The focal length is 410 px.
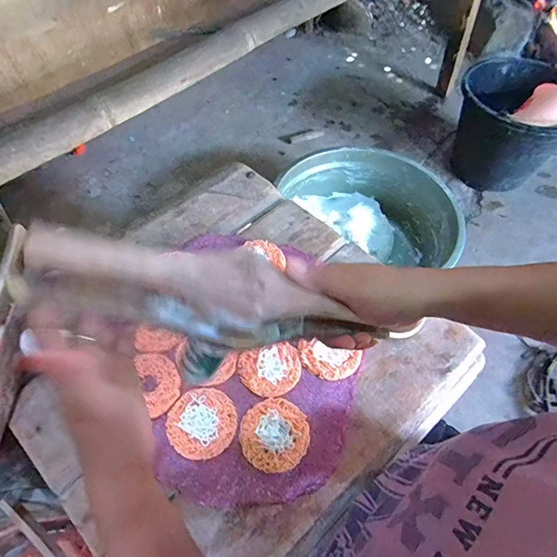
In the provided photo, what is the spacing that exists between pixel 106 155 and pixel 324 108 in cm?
72.5

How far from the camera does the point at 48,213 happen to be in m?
1.081

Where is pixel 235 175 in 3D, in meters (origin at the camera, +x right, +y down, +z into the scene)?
(-0.076, -0.182, 0.721)

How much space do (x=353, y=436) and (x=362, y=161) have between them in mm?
718

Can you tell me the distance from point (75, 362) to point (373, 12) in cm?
194.1

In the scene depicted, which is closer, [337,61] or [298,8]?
[298,8]

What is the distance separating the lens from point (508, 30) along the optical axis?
4.821 ft

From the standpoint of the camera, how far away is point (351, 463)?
1.558 feet

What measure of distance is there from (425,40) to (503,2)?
0.286m

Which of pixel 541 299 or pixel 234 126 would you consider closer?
pixel 541 299

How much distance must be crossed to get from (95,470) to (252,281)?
15.6cm

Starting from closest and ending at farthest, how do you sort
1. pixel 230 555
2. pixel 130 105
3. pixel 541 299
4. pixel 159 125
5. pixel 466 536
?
pixel 466 536 < pixel 541 299 < pixel 230 555 < pixel 130 105 < pixel 159 125

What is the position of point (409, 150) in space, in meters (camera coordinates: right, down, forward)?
(0.416, -0.404, 1.289)

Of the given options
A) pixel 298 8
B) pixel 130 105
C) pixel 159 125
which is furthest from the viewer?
pixel 159 125

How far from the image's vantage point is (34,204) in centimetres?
110.5

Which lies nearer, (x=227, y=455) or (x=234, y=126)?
(x=227, y=455)

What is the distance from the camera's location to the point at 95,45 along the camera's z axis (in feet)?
3.764

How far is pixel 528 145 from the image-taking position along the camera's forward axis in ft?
3.358

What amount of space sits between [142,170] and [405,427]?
1.031m

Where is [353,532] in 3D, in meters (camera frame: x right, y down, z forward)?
(0.073, 0.248, 0.398)

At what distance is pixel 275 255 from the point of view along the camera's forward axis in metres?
0.622

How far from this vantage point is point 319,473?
466 mm

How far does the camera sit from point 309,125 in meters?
1.344
